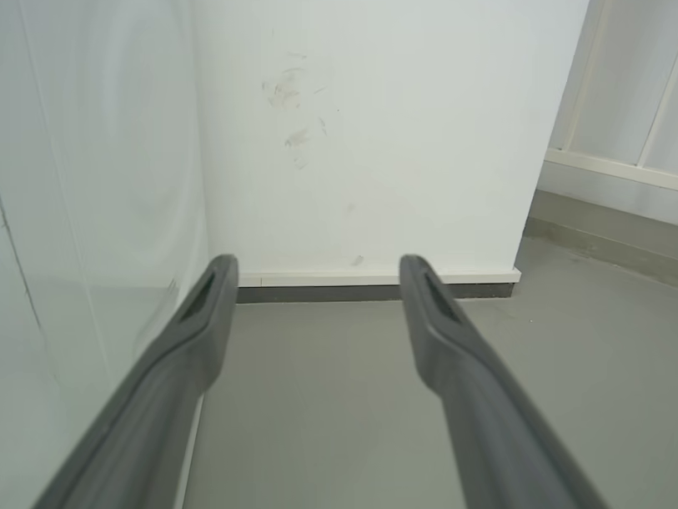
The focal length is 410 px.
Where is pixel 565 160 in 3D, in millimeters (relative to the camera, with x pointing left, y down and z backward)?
(-746, -312, -1393)

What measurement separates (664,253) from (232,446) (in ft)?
4.145

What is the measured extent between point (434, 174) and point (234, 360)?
0.551 m

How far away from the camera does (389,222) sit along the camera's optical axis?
905 millimetres

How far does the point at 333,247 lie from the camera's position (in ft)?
3.012

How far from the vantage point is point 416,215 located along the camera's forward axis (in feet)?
2.972

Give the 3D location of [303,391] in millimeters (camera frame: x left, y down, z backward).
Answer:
(63, 242, -728)

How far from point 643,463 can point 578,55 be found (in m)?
1.145

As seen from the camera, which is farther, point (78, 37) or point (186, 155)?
point (186, 155)

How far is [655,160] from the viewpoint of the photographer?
1287 millimetres

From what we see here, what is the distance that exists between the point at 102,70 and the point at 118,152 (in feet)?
0.197

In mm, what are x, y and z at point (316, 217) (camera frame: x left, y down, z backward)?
(50, -80, -880)

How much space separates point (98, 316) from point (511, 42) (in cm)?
81.5

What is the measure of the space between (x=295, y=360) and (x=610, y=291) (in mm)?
845

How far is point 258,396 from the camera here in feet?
2.332

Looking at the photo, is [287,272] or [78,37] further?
[287,272]

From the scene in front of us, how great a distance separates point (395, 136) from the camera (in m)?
0.819

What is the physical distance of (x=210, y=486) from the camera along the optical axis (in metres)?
0.567

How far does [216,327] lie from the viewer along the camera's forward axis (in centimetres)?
8.7

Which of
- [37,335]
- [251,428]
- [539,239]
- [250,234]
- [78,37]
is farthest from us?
[539,239]

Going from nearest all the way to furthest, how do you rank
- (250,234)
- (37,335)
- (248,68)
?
(37,335) < (248,68) < (250,234)

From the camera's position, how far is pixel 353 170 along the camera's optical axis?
84.0 centimetres

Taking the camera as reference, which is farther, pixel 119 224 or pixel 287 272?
pixel 287 272
